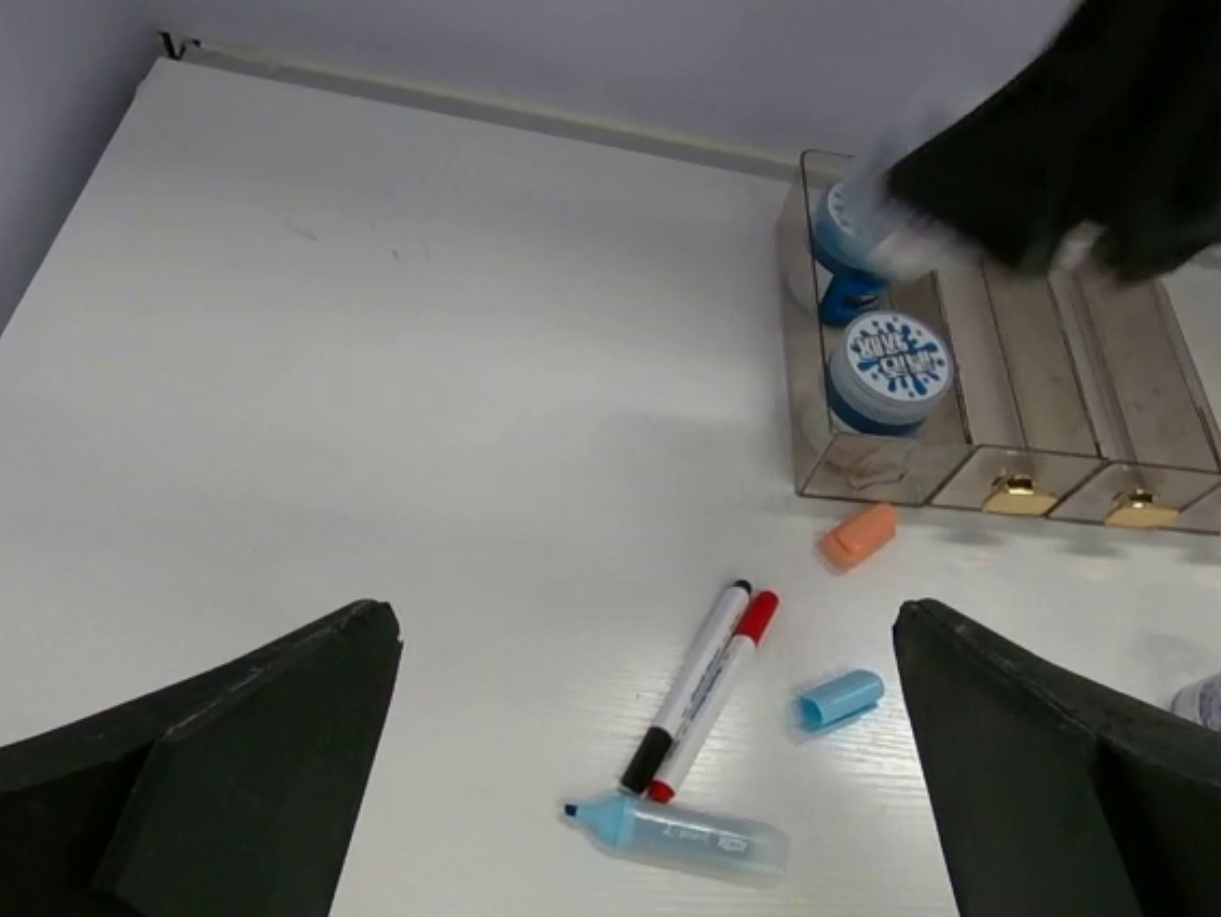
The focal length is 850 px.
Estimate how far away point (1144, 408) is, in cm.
56.3
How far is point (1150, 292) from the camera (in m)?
0.584
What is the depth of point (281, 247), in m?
0.497
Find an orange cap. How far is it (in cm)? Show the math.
Position in the image: (870, 531)
Edge pixels: (826, 560), (896, 513)
Apparent size = √((896 − 826)² + (560 − 513)²) = 84 px
Physical size ≈ 4.9 cm
Depth = focal length × physical size ÷ apparent size = 850 × 4.9 ÷ 84 = 49.6 cm
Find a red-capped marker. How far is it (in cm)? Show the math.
Position in the image: (760, 613)
Edge pixels: (656, 802), (771, 592)
Apparent size = √((771 − 656)² + (802 − 592)²) = 239 px
Physical size ≈ 12.2 cm
Depth = focal length × physical size ÷ apparent size = 850 × 12.2 ÷ 239 = 43.4 cm
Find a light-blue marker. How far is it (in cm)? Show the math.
Position in the image: (650, 833)
Edge pixels: (565, 814), (787, 860)
Apparent size = √((787 − 565)² + (860 − 814)²) = 227 px
Physical size ≈ 10.3 cm
Depth = focal length × physical size ÷ apparent size = 850 × 10.3 ÷ 227 = 38.6 cm
